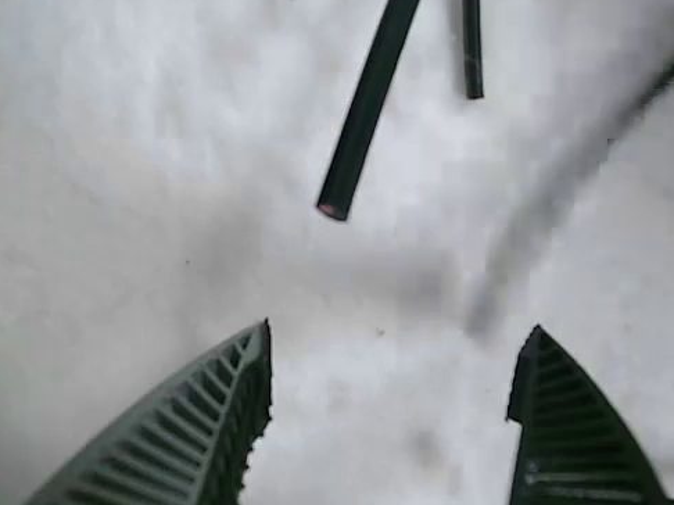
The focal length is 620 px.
how far the surface at [63, 383] from the surface at [542, 224]
Straight line: 121 millimetres.
is the surface at [265, 211] further away than 90 millimetres from cam
yep
Camera distance of the surface at [542, 224]?
I'd estimate 139 millimetres.
Judging from the image, how far is the surface at [640, 229] from the surface at [200, 283]?
Somewhere around 98 millimetres.
How far away from the viewer does the surface at [63, 383] sit?
About 156 millimetres.
